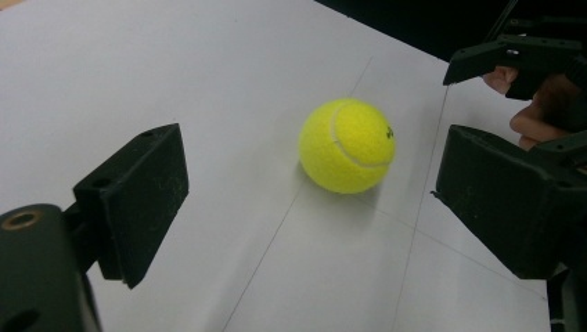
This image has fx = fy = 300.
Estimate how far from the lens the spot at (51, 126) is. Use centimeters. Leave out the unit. 20.9
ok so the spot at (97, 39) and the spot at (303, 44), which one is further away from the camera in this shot spot at (303, 44)
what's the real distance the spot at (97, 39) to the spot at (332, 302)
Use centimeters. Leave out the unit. 29.2
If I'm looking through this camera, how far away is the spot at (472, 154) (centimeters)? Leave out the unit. 8.5
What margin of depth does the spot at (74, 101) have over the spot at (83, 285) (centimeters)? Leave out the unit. 17.5
